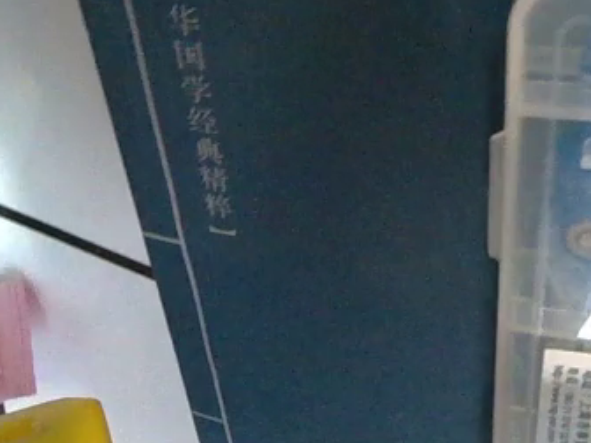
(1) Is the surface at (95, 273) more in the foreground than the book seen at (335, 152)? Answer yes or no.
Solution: No.
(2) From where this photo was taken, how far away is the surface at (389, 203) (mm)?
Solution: 101 millimetres.
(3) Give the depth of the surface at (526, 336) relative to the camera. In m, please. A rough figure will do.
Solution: 0.09 metres.
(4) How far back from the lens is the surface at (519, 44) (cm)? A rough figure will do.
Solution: 7 centimetres.
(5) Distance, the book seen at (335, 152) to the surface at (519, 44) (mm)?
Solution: 37 millimetres.
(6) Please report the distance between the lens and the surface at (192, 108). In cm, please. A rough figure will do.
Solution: 10 centimetres.
